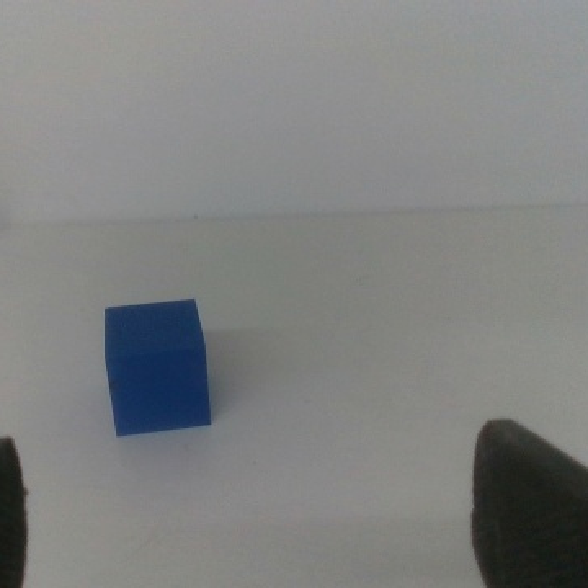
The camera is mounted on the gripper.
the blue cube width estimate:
0.047 m
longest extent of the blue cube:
0.067 m
